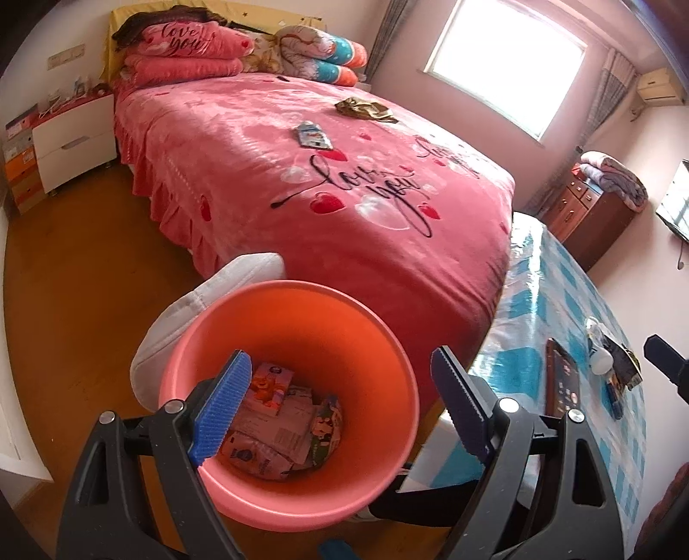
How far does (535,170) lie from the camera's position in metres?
1.937

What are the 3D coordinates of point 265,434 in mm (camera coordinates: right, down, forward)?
(-98, 199, 294)

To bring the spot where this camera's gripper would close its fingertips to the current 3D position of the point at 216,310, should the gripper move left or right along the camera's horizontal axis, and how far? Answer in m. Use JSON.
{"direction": "left", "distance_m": 0.103}

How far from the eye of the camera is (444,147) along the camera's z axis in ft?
3.386

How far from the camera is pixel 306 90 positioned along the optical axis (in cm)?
107.5

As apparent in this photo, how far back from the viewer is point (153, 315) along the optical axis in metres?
0.670

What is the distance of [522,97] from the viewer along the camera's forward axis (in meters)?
1.675

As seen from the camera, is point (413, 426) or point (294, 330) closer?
point (413, 426)

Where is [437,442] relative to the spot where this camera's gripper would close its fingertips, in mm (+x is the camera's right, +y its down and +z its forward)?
(66, 75, 17)

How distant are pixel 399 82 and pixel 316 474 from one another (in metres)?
3.214

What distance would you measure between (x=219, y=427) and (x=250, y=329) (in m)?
0.197

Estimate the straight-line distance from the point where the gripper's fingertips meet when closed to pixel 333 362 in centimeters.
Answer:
20.1

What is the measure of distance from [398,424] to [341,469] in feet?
0.318

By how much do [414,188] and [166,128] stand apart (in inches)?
28.37

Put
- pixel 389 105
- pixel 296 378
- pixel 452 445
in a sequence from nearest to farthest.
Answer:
pixel 452 445 < pixel 296 378 < pixel 389 105

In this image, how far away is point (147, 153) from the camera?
23.49 inches

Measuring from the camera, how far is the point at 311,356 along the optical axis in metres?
0.330

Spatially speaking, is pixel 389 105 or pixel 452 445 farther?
pixel 389 105

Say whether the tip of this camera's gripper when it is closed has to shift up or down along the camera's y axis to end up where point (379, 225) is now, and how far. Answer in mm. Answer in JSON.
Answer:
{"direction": "up", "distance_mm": 120}

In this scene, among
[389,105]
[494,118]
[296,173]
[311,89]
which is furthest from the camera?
[494,118]

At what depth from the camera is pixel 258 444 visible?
28.2cm

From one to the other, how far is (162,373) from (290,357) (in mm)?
176

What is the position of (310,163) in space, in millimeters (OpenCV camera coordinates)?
(-62, -241, 502)

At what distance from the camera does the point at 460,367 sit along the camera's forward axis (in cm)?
9.2

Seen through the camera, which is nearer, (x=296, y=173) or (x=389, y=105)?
(x=296, y=173)

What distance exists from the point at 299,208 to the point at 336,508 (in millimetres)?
390

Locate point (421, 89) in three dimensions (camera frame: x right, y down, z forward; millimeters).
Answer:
(868, -2058, 2180)
